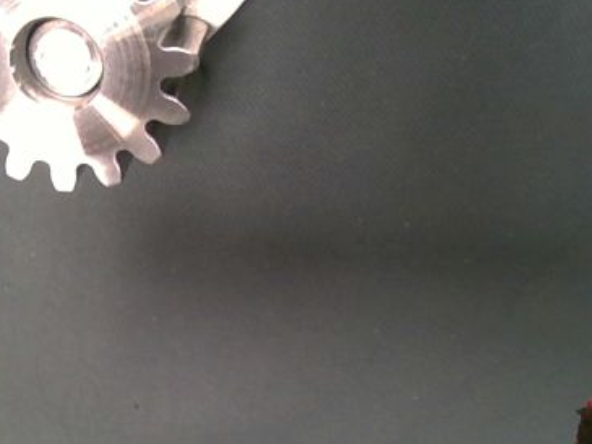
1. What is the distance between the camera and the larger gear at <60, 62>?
11.9 cm.
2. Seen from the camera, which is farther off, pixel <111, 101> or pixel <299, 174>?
Pixel <299, 174>.
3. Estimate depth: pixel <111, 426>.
20.2 cm.
